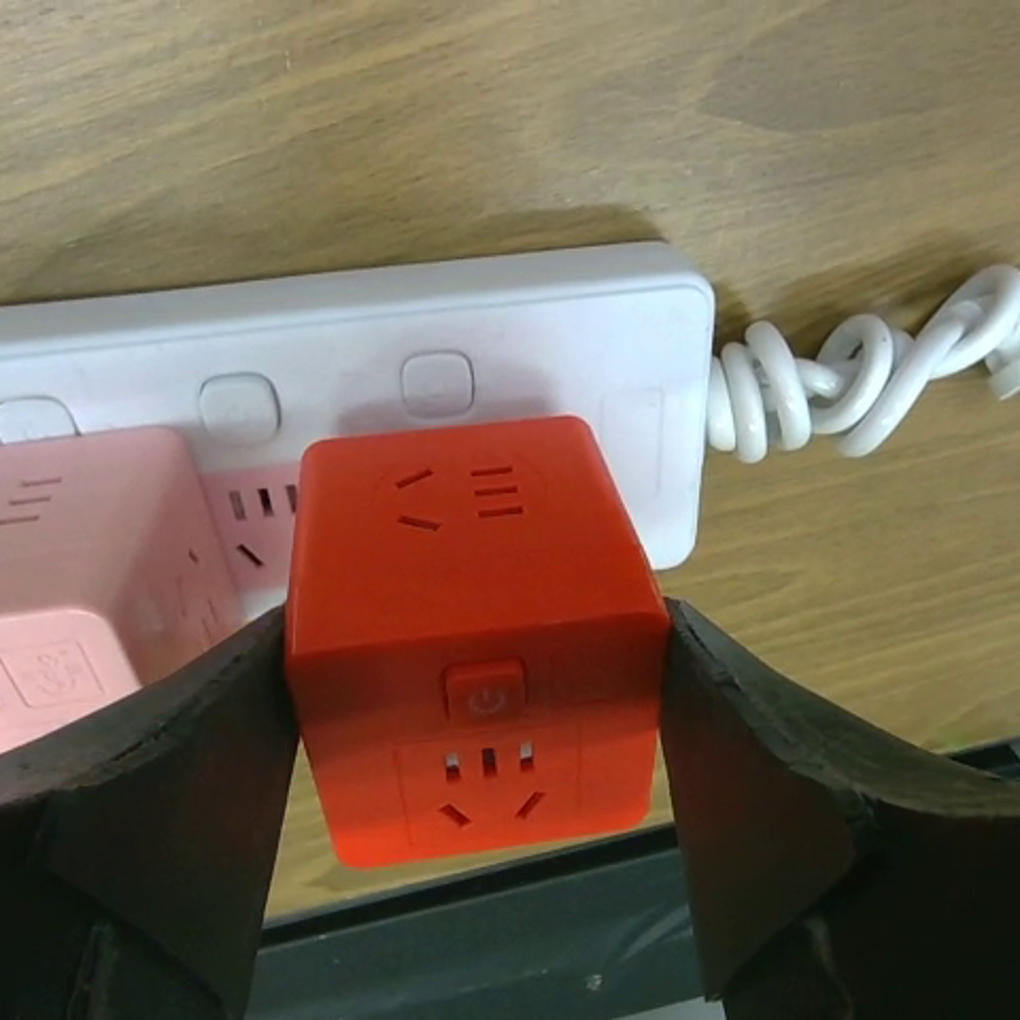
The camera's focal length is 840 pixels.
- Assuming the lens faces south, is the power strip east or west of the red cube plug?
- east
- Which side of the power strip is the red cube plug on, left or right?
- right
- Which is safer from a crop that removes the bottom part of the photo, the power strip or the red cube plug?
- the power strip
